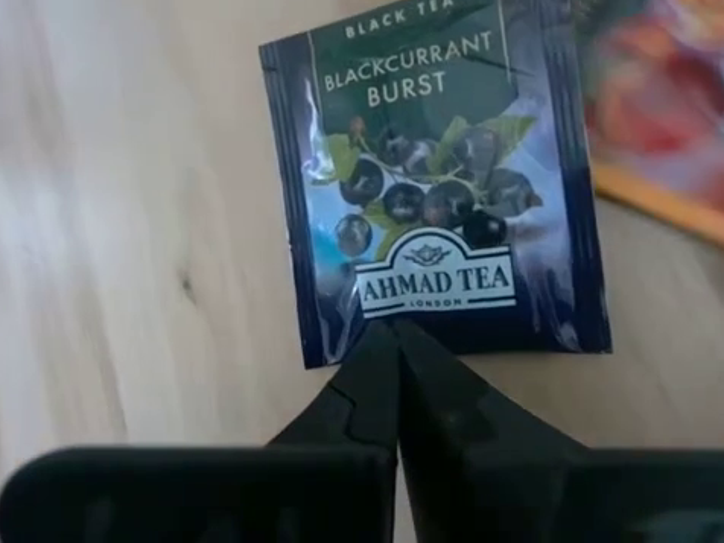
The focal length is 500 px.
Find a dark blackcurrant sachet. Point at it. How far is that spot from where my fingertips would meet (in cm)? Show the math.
Where the fingertips would meet: pixel (397, 351), depth ~ 10.9 cm
Dark blackcurrant sachet: pixel (425, 102), depth ~ 9.5 cm
Forward = object depth - fingertip depth = 9.5 - 10.9 = -1.4 cm
Right of the fingertips ~ 0.4 cm
Down from the fingertips ~ -5.0 cm
Straight-line distance = sqrt(forward**2 + right**2 + down**2) = sqrt((-1.4)**2 + 0.4**2 + (-5.0)**2) = 5.2 cm
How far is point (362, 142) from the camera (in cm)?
9.9
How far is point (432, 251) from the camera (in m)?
0.095
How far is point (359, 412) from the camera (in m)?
0.066
